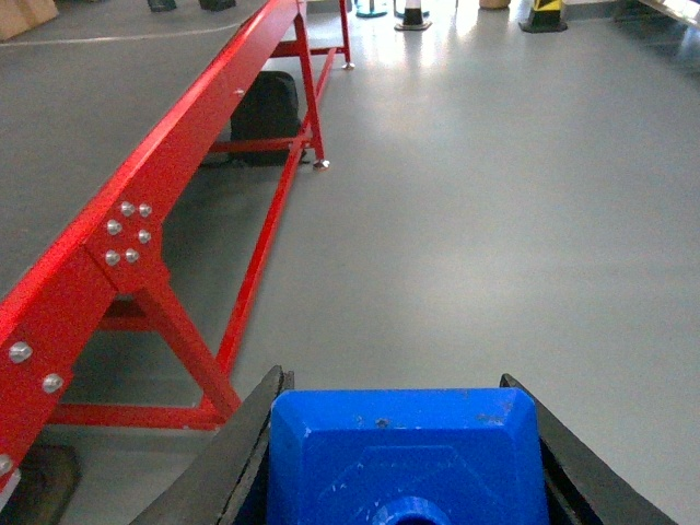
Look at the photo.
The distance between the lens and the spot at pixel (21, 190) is 60.9 cm.
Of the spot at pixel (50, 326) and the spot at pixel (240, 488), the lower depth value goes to the spot at pixel (240, 488).
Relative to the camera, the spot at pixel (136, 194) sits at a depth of 62.1 cm.
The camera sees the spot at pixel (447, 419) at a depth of 6.7 cm.
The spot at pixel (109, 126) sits 75.2 cm from the camera.
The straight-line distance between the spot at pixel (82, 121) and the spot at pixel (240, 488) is 90.8 cm.
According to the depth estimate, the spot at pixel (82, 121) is 77.7 cm from the camera.
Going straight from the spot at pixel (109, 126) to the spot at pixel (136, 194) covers 22.2 cm.
